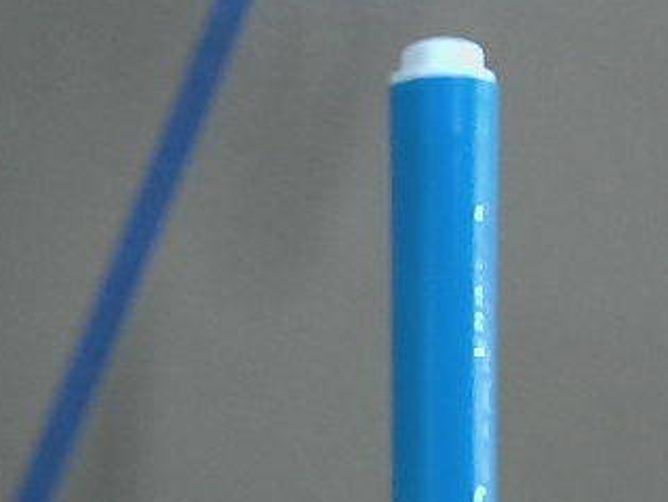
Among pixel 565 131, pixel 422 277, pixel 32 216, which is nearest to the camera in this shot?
pixel 422 277

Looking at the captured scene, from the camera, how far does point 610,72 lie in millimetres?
310

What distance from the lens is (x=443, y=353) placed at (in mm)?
131

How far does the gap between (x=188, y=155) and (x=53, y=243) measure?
4.5 centimetres

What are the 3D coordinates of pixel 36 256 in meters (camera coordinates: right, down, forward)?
(-0.082, 0.002, 0.272)

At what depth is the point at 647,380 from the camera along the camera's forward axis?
1.050 feet

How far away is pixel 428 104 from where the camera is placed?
0.424 ft

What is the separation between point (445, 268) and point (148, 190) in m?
0.16

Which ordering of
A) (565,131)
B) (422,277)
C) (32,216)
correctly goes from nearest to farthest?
(422,277)
(32,216)
(565,131)

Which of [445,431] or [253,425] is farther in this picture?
[253,425]

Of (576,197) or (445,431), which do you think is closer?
(445,431)

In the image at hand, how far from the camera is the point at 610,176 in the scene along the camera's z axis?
0.31m

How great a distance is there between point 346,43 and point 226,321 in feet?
0.29

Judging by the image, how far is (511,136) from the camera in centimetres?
30.3

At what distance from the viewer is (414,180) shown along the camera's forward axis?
13.1 cm

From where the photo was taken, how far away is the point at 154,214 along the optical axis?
0.28 metres

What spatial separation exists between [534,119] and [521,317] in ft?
0.20

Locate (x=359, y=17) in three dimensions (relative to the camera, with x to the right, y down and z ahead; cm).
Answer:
(0.8, -6.9, 29.0)

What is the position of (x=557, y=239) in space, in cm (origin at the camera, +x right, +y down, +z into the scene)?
(7.1, -0.4, 30.9)

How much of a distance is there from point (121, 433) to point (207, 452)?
2.6 centimetres

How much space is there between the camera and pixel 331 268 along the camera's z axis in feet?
0.96

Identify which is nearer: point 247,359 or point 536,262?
point 247,359

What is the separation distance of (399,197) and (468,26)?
178 millimetres
